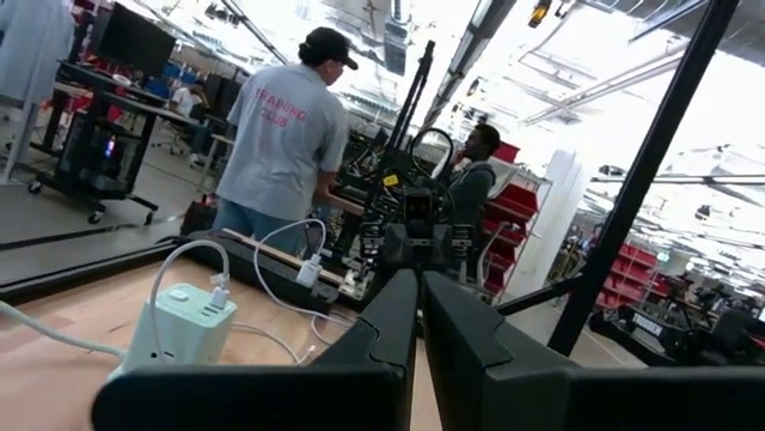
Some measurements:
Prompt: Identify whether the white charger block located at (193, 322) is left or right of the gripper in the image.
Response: left

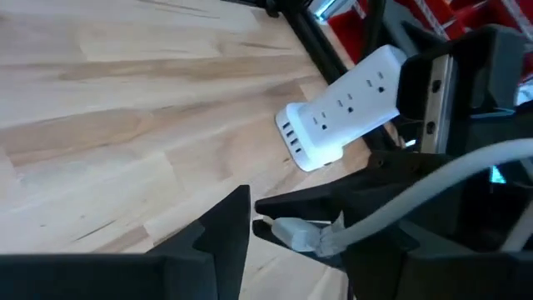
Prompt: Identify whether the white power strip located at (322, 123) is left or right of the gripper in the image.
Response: right

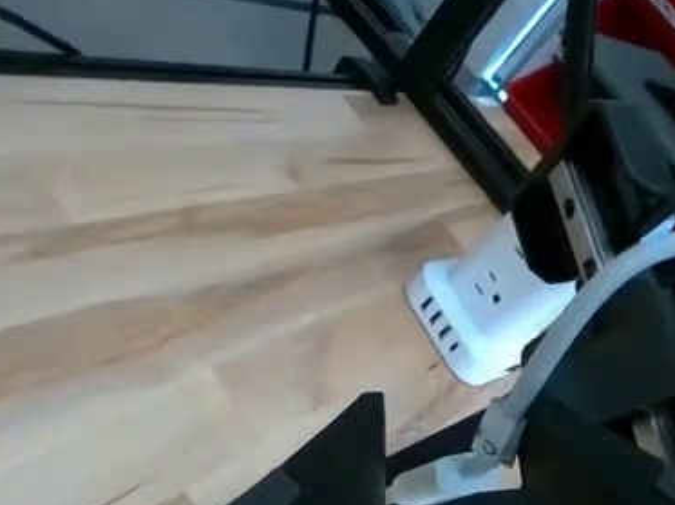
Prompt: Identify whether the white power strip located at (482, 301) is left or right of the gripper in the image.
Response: right

